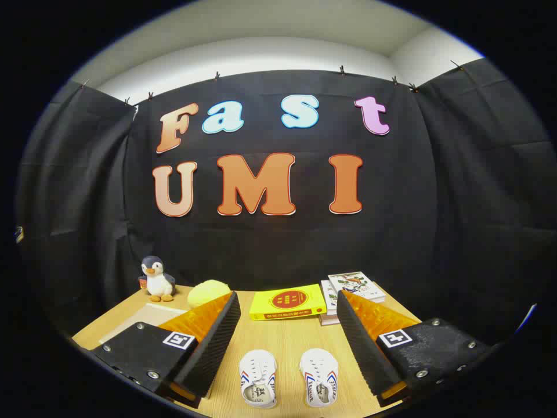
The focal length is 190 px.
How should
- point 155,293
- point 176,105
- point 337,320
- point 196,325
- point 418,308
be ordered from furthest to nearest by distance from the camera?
point 176,105, point 418,308, point 155,293, point 337,320, point 196,325

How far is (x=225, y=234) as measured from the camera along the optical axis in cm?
86.6

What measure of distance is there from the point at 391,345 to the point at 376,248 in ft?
2.854

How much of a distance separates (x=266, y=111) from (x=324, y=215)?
648mm

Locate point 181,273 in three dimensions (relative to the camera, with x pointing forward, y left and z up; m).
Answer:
(0.896, 0.541, -0.396)

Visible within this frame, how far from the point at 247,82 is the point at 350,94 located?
578 mm

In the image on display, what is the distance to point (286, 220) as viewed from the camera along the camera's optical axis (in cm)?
83.9

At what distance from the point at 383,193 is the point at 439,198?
1.174ft

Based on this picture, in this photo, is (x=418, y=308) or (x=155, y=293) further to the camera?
(x=418, y=308)

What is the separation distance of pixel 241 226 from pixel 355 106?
2.996 ft

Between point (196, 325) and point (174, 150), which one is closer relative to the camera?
point (196, 325)

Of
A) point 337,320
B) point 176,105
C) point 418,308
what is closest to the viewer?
point 337,320

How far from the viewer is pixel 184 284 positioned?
895 mm

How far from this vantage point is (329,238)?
821 mm

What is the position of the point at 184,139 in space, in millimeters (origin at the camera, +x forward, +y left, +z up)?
(883, 515, 435)

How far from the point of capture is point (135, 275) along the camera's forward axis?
843 mm

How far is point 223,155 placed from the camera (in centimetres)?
86.1

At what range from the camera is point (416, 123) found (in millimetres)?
752

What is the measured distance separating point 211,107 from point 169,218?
729mm

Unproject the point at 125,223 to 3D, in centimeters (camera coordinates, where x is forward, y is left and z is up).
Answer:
(86.7, 92.7, -8.3)

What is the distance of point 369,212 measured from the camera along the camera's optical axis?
80.6 centimetres

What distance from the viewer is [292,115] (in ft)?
2.726

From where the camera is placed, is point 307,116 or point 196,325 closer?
point 196,325
